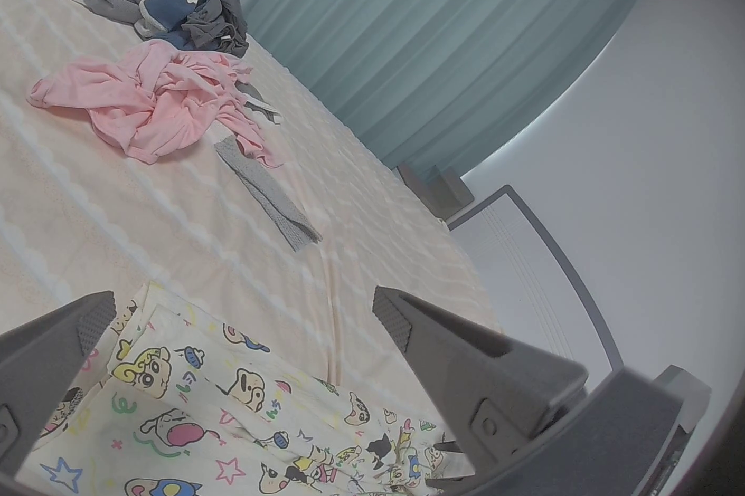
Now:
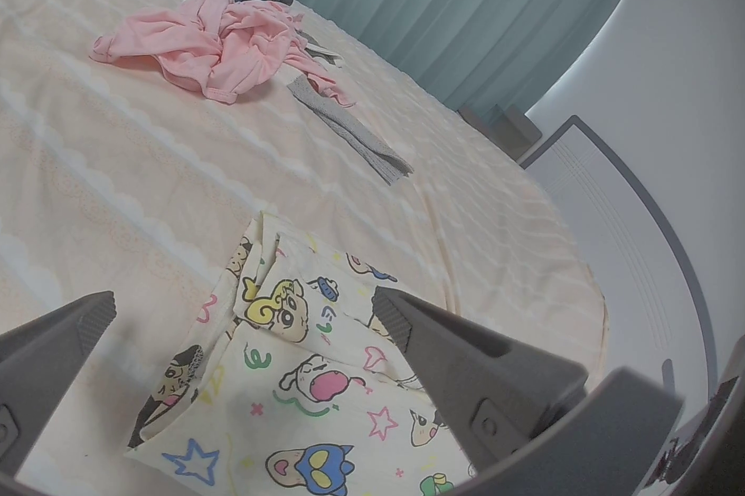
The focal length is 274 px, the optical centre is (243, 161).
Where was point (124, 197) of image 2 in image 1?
[33, 253]
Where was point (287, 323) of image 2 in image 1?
[147, 383]
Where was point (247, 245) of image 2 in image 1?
[133, 308]
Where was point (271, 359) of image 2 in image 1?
[136, 407]
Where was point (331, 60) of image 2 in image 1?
[271, 116]
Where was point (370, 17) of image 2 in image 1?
[326, 69]
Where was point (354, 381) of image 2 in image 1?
[209, 434]
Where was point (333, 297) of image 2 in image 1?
[197, 365]
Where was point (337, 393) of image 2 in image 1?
[191, 441]
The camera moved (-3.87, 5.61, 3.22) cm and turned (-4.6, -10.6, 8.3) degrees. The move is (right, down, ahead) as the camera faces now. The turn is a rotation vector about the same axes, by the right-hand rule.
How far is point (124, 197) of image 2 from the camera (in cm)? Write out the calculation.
In image 1: (33, 253)
Lens distortion: too large to triangulate
Estimated depth: about 18.9 cm
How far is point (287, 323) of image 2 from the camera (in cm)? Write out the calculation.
In image 1: (147, 383)
Lens distortion: too large to triangulate
Estimated depth: about 14.1 cm
